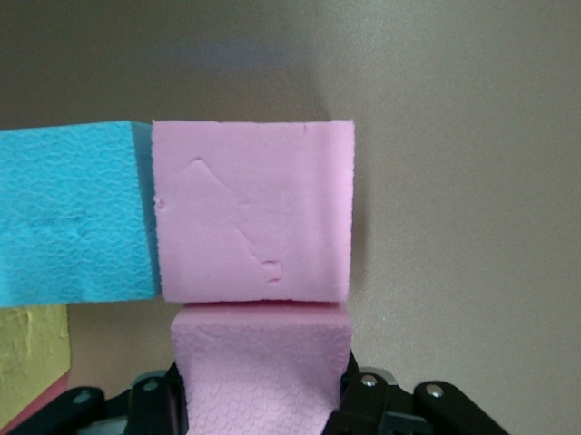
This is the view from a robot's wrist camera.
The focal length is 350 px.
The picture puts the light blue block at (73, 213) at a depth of eleven centimetres.
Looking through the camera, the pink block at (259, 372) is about twelve centimetres away.
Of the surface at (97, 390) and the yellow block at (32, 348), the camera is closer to the surface at (97, 390).
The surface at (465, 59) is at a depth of sixteen centimetres.
